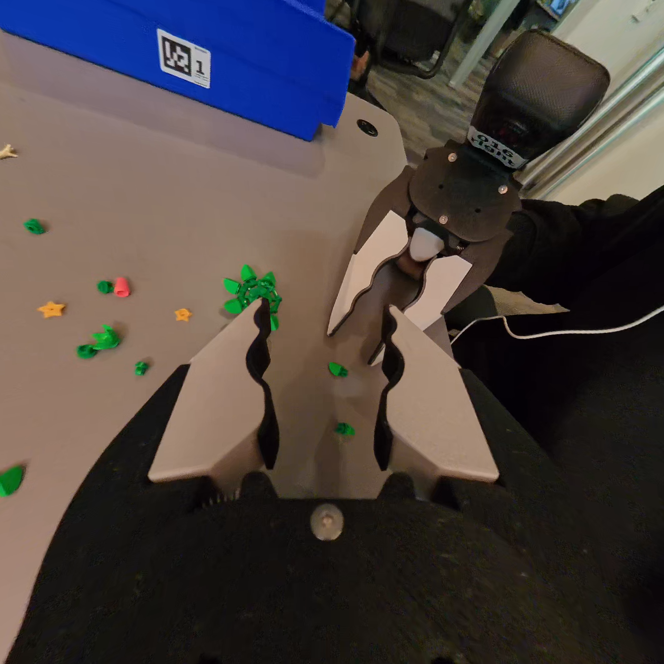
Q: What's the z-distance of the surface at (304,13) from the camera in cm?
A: 22.3 centimeters
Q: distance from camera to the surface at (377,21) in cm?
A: 122.0 centimeters
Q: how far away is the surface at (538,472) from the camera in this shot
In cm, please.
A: 6.2 centimeters
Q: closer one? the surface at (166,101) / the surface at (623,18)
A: the surface at (166,101)
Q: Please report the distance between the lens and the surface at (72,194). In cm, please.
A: 19.1 centimeters
